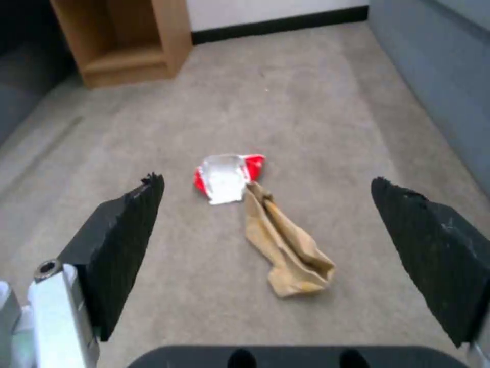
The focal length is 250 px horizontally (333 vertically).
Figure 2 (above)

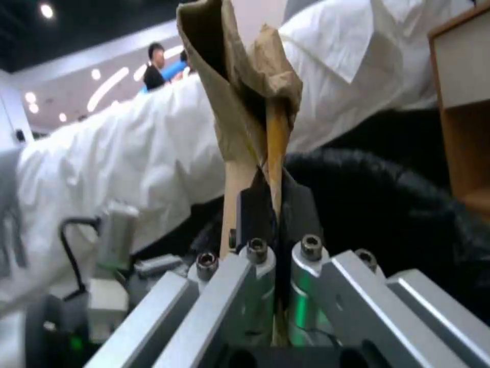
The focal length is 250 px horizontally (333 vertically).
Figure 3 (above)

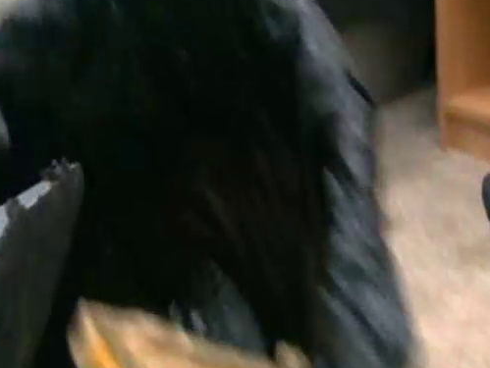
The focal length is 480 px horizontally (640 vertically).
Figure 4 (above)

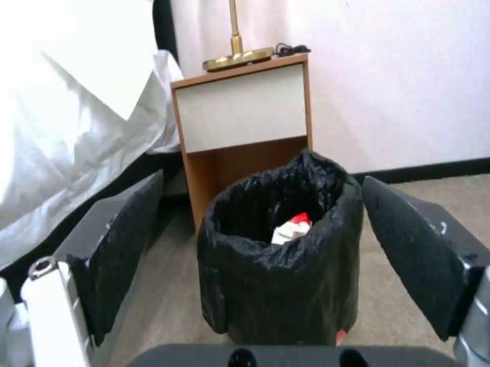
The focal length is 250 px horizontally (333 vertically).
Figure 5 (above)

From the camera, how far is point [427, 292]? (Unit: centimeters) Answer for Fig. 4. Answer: 58.2 cm
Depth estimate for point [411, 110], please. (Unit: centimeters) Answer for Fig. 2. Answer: 63.3 cm
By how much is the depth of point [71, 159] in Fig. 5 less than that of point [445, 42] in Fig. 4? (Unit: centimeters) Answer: 40.5 cm
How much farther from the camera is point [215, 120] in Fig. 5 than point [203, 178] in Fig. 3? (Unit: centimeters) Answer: 13.3 cm
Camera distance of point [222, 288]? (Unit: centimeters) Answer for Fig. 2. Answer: 39.9 cm
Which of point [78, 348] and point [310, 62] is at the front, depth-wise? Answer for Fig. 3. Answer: point [78, 348]
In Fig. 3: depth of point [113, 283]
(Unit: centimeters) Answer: 21.8 cm
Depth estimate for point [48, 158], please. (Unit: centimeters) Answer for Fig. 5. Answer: 36.4 cm
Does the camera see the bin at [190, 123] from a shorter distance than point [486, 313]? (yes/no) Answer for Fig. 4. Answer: yes
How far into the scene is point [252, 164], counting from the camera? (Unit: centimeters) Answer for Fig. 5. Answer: 107.7 cm
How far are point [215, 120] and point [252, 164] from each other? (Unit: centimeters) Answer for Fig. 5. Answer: 38.7 cm
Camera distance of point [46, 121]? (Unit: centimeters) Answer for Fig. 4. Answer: 30.7 cm
